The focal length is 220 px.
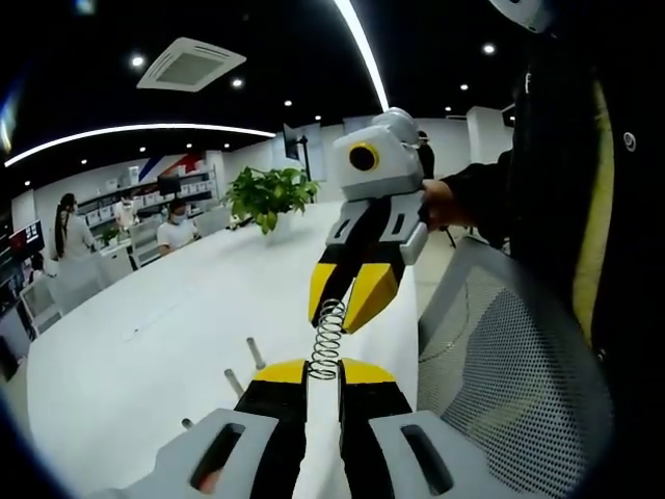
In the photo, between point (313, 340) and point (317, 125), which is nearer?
point (313, 340)

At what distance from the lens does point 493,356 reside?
0.159m

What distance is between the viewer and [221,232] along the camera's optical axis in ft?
4.489

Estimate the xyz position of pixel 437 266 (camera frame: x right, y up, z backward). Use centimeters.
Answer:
(129.9, -10.1, -238.5)

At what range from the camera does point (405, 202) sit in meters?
0.175

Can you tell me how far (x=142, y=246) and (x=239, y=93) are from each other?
318.8 cm

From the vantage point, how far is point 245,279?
23.75 inches

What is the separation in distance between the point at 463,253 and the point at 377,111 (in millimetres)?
5937

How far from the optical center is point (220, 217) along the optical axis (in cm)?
150.8

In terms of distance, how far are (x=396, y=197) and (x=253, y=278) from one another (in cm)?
51.3

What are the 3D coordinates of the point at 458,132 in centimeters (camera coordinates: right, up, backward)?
(311.9, 300.8, -395.2)

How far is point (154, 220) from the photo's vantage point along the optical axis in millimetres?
2408

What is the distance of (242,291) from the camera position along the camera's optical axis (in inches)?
20.80

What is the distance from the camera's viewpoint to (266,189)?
0.772 m

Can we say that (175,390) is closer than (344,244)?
No

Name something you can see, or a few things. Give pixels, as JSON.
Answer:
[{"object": "spring", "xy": [327, 335]}]

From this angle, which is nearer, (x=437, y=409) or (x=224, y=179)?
(x=437, y=409)

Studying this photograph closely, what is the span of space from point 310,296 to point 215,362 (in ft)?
0.877
